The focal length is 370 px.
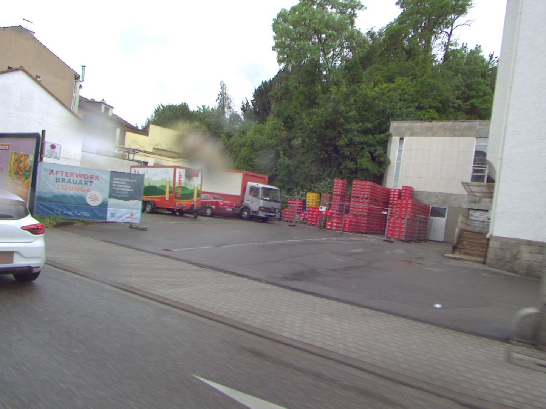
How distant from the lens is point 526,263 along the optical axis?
12.8 metres

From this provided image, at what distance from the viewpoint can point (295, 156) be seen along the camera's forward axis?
4326 centimetres

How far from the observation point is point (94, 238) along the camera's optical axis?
1146 centimetres

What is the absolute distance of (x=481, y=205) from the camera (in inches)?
1274

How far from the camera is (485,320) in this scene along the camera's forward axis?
640 centimetres

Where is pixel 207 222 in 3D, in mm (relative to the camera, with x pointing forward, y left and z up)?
(19861, 3457, -910)

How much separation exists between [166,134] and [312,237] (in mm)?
43862

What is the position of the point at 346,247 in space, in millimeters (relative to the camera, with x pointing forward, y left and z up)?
(16167, -3239, -1811)

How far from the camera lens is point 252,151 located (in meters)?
45.3

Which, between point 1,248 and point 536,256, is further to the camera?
point 536,256

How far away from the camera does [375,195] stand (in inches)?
1283

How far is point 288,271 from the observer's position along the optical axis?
9296 millimetres

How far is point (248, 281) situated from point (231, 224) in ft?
42.4

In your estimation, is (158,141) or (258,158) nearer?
(258,158)

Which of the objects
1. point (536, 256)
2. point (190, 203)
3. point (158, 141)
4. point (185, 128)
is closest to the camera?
point (536, 256)

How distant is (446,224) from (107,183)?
98.1 ft

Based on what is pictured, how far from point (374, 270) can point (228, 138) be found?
44.9 m

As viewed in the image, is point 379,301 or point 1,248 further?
point 379,301

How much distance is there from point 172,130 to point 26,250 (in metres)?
55.3

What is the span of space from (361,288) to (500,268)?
346 inches

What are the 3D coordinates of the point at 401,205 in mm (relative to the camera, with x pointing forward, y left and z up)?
(29870, -10393, -109)

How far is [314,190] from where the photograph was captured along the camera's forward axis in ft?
124

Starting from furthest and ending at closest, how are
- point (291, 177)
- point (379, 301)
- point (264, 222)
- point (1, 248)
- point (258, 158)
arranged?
point (258, 158), point (291, 177), point (264, 222), point (379, 301), point (1, 248)
